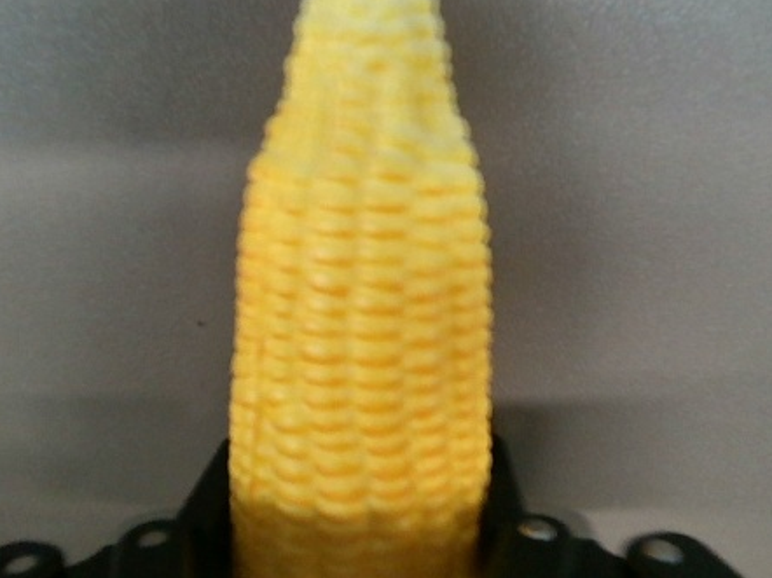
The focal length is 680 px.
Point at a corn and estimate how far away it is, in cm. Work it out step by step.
Location: (358, 430)
Edges: (238, 275), (489, 275)
Span in pixels = 489 - 238 = 251 px
True span ≈ 4.1 cm
Distance = focal length × true span / span in pixels = 680 × 4.1 / 251 = 11.1 cm
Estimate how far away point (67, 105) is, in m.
0.131
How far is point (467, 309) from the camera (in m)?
0.110
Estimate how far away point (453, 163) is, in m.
0.107
